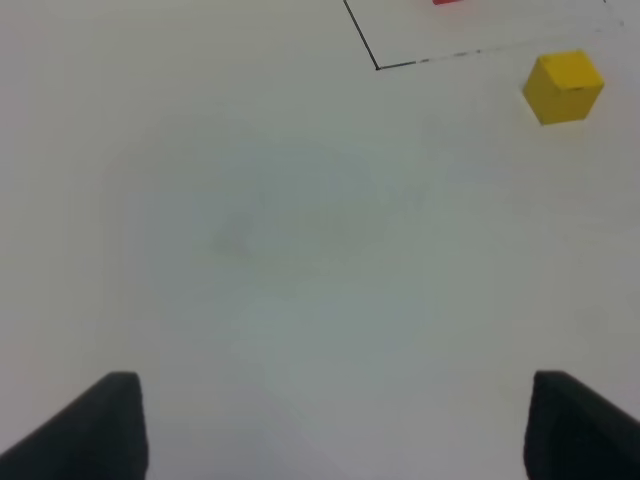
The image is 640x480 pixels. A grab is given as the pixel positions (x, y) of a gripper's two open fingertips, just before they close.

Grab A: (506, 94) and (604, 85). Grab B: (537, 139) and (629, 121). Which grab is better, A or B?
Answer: A

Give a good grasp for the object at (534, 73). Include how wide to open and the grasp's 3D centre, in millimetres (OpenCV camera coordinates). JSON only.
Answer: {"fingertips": [[519, 111], [613, 103]], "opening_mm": 79, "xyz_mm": [200, -104, 494]}

